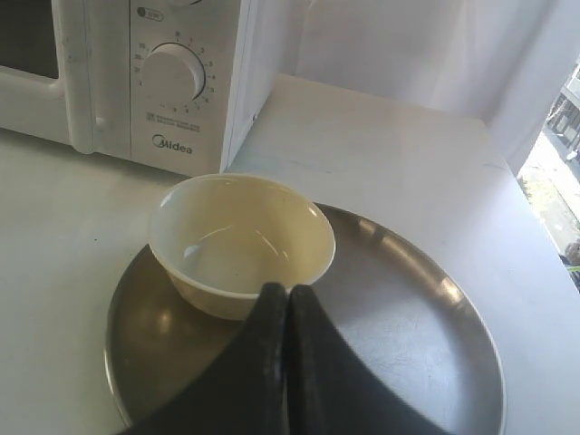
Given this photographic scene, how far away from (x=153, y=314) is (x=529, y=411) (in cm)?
24.9

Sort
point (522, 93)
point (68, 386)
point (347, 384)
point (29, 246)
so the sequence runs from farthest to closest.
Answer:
point (522, 93) > point (29, 246) > point (68, 386) > point (347, 384)

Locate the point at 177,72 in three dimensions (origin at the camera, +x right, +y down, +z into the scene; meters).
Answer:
(-0.084, -0.096, 0.339)

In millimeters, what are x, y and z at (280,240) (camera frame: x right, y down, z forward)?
(-7, 32, 352)

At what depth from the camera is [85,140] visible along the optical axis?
1.241 ft

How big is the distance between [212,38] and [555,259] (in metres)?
0.38

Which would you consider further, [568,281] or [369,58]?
[369,58]

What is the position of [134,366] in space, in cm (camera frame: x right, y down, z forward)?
(-8.7, 9.4, 25.5)

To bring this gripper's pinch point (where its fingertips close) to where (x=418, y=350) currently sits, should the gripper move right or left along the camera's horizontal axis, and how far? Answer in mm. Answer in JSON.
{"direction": "right", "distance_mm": 89}

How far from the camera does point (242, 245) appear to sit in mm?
355

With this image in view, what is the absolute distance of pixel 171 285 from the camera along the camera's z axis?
30.7 centimetres

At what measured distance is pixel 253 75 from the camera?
447mm

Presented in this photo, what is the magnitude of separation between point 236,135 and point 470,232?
253 millimetres

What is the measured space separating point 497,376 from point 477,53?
606 mm

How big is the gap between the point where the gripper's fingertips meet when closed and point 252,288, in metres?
0.21

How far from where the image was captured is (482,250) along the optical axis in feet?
1.41

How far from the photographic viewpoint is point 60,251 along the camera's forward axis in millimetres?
328

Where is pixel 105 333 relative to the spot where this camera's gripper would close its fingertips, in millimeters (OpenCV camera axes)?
(-107, 46, 144)

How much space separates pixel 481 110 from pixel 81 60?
2.205 ft

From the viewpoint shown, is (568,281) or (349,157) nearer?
(568,281)

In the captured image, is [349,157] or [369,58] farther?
[369,58]

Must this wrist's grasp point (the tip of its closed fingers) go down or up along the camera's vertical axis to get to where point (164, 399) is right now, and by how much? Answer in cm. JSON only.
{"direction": "down", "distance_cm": 7.7}

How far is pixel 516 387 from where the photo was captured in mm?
302

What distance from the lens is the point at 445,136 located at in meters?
0.65

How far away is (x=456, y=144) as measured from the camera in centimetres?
63.1

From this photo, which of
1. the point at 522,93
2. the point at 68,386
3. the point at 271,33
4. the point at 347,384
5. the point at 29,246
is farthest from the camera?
the point at 522,93

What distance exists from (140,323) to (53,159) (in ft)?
0.73
